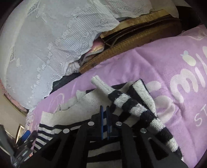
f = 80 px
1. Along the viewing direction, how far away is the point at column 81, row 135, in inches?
2.4 inches.
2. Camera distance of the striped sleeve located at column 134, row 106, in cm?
9.6 centimeters.
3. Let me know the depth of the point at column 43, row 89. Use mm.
521 millimeters.
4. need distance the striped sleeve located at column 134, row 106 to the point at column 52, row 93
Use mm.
563 millimeters.
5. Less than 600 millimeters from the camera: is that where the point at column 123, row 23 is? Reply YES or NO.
YES.
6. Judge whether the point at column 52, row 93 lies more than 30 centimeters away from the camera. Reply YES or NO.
YES.
